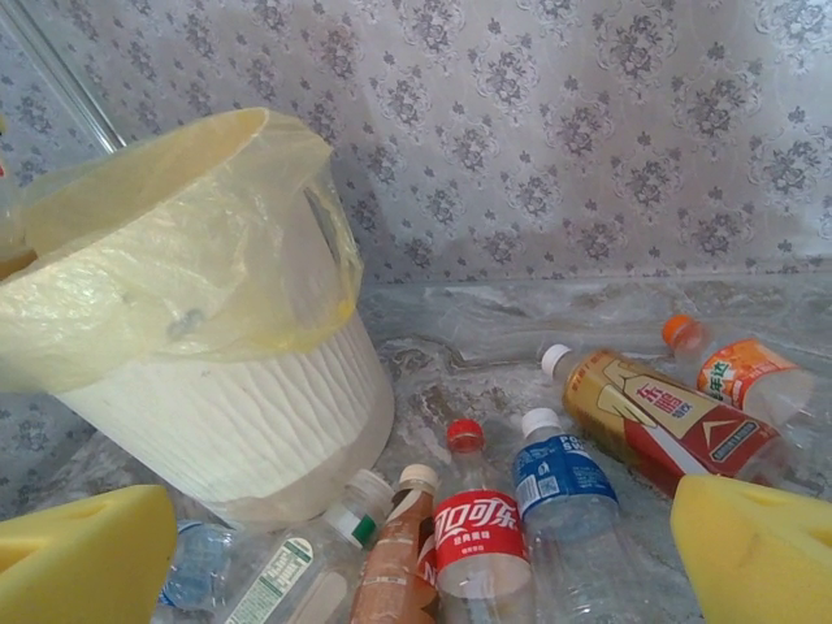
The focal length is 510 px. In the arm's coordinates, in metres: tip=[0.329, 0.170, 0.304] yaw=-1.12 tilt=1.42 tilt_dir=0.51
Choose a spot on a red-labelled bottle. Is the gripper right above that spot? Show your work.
Red-labelled bottle: at (484, 579)
Spot straight below the gripper: below the image
Error right in the image ≈ -0.043 m
Error up in the image ≈ 0.107 m
Image right, in the arm's axes = (cos(yaw), sin(yaw)) = (cos(-1.12), sin(-1.12)) = (0.436, -0.900)
Image up, in the arm's axes = (-sin(yaw), cos(yaw)) = (0.900, 0.436)
Move = error right × image right + error up × image up = -0.043 × (0.436, -0.900) + 0.107 × (0.900, 0.436) = (0.078, 0.085) m
Target = tip + move = (0.329, 0.170) + (0.078, 0.085) = (0.407, 0.255) m
Length of the move = √(0.078² + 0.085²) = 0.115 m
Lined up (within 0.02 m)? 0.115 ≥ 0.02, so no
